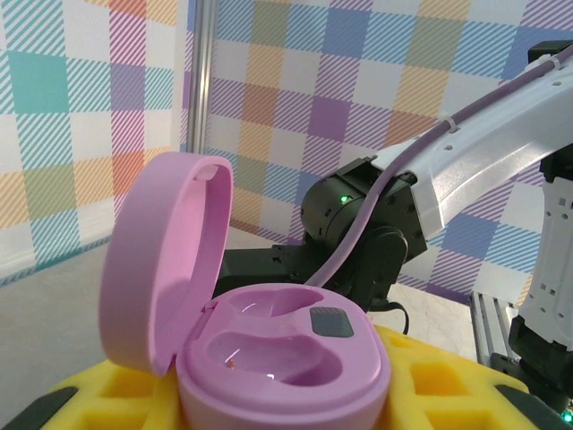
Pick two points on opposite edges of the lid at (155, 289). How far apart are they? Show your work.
Actual size ≈ 3.7 cm
Opposite edges: (136, 368), (190, 154)
Apparent size = √((190 - 136)² + (368 - 154)²) = 221 px
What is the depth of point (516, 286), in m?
0.726
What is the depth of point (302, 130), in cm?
82.1
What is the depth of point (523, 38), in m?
0.619
